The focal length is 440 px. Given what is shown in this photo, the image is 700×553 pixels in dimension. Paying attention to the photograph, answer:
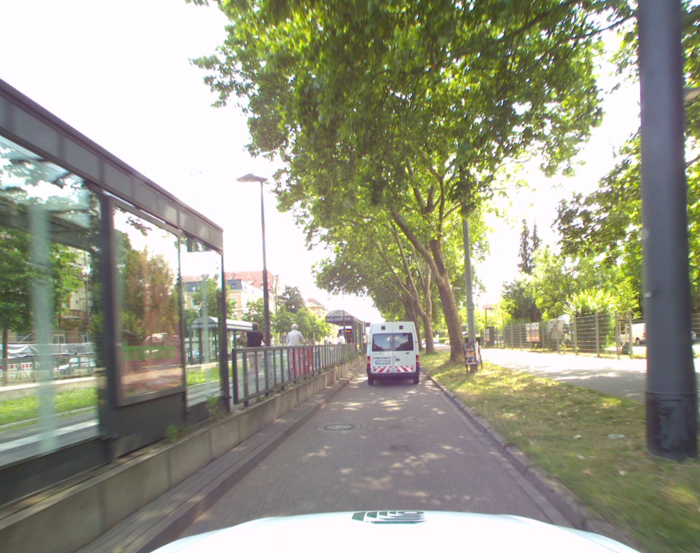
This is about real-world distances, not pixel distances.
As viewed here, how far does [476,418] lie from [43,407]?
676cm

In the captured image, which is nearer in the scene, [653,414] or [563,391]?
[653,414]

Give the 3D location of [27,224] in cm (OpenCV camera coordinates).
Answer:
(-383, -57, 573)

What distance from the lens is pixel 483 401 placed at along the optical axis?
9625mm

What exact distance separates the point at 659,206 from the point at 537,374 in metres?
9.68

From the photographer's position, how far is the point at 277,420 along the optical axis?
7.87 meters

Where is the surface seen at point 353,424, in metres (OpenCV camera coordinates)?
(0.08, 2.79, 8.11)

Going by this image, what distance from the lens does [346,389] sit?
1437 centimetres

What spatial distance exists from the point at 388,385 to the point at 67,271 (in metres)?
25.7

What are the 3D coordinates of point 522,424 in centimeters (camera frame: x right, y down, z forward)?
(290, 242, 688)

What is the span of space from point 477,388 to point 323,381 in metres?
4.81

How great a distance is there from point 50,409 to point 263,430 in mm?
4163

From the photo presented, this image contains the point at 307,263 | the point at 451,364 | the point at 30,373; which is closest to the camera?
the point at 451,364

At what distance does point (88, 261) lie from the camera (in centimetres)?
399

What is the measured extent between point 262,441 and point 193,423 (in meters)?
1.37

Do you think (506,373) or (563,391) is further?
(506,373)

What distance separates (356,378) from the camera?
18908mm

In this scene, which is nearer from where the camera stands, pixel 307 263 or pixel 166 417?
pixel 166 417

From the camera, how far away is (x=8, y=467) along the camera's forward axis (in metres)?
2.85

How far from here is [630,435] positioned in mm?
5460

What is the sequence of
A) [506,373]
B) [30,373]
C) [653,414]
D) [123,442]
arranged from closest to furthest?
1. [123,442]
2. [653,414]
3. [506,373]
4. [30,373]

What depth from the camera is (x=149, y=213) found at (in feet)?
15.7

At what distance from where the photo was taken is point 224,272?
689 cm
